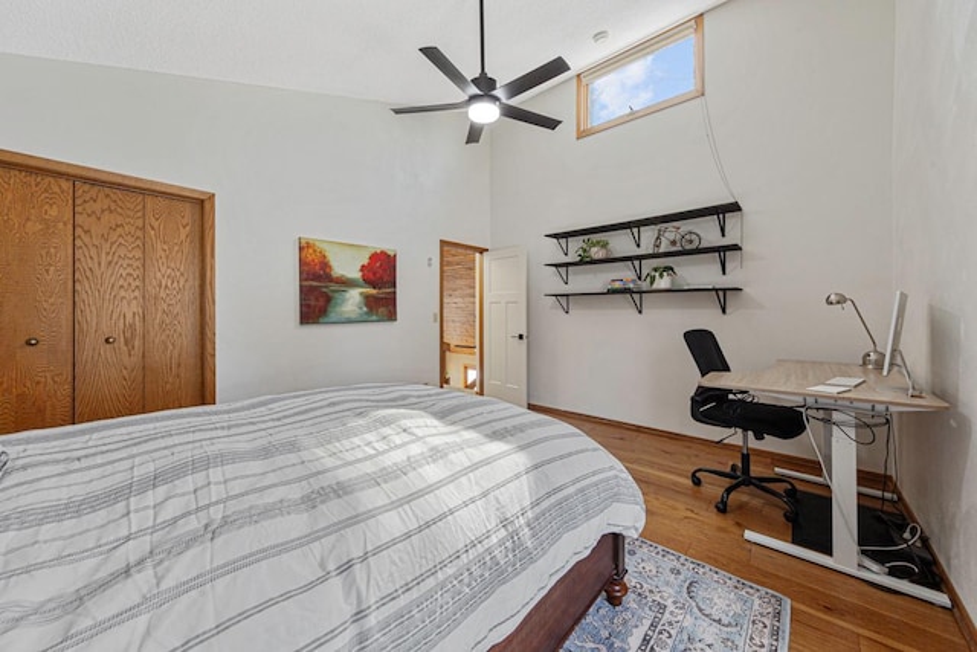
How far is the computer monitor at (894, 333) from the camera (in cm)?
182.8
